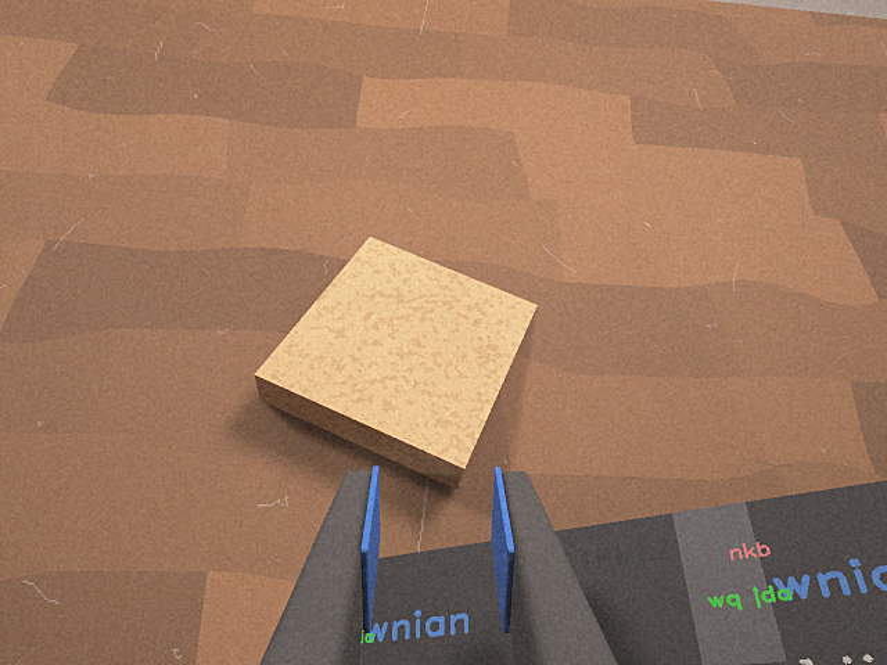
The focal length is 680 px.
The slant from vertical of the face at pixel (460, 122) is 90°.
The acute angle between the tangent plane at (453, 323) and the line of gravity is 78°.
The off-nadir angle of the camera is 34°.
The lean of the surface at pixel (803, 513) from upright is 57°.
